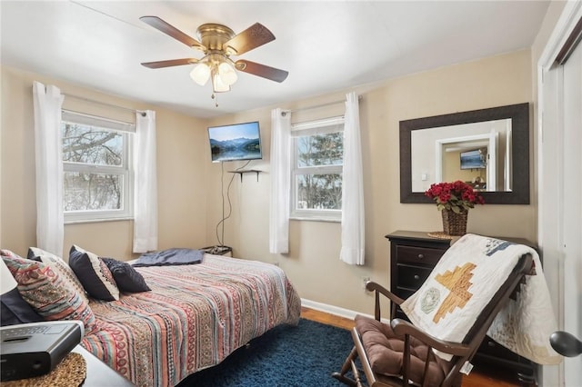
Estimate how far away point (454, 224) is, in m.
2.205
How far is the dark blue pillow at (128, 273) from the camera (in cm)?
193.4
